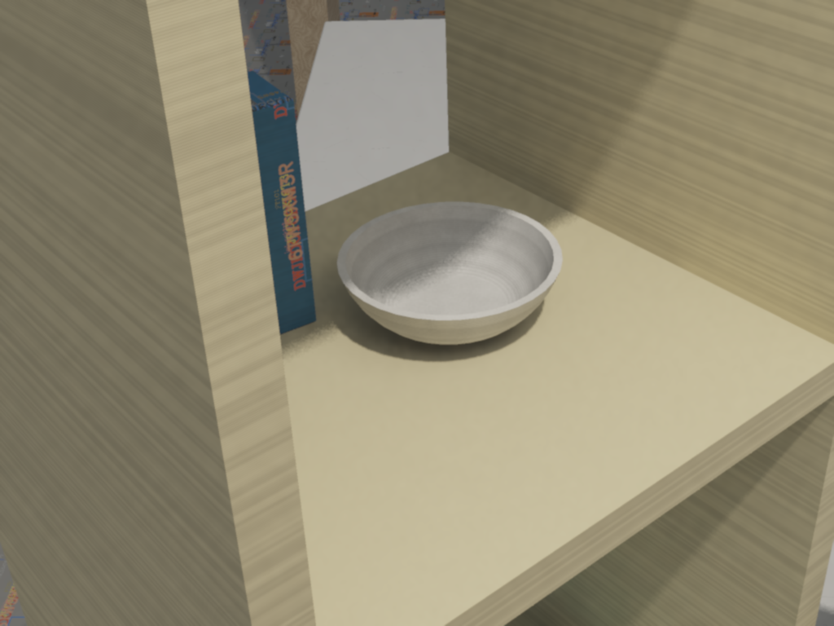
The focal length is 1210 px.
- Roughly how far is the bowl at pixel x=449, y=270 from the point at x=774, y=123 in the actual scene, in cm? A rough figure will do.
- 13 cm
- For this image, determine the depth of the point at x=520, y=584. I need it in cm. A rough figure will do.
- 34 cm
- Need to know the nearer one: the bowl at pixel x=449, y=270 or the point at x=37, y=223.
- the point at x=37, y=223
